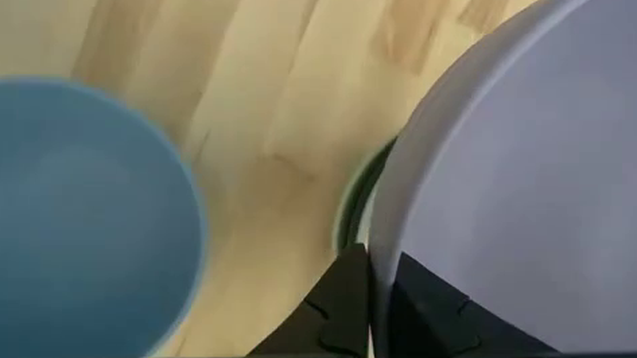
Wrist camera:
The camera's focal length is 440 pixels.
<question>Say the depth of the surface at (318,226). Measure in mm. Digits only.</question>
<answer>301</answer>
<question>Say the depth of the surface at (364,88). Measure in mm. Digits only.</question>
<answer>305</answer>
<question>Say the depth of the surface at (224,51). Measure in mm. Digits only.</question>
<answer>287</answer>
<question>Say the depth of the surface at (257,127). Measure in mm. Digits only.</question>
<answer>292</answer>
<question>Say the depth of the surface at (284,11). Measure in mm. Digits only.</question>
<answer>294</answer>
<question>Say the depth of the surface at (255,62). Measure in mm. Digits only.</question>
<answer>291</answer>
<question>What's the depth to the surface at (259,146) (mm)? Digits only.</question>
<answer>293</answer>
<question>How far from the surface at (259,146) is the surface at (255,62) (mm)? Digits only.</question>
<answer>55</answer>
